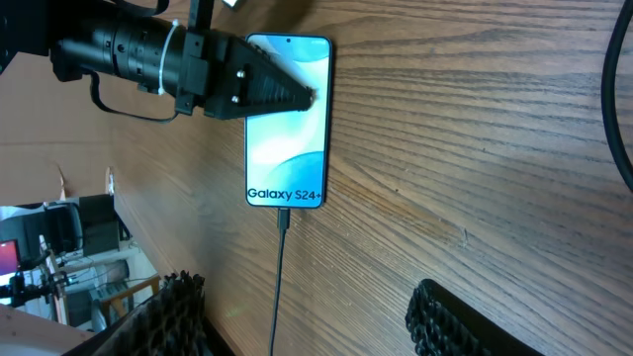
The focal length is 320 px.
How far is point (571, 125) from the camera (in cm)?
17.9
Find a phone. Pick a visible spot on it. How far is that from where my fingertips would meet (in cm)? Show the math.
Where the fingertips would meet: pixel (312, 294), depth ≈ 9.5 cm
Phone: pixel (287, 134), depth ≈ 30.4 cm
Forward = object depth - fingertip depth = 30.4 - 9.5 = 20.9 cm
Right of the fingertips ≈ -2.5 cm
Down from the fingertips ≈ -7.4 cm
Total distance = sqrt(forward^2 + right^2 + down^2) = sqrt(20.9^2 + (-2.5)^2 + (-7.4)^2) = 22.3 cm
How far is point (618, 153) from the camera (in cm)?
16.5
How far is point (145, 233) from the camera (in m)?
0.723
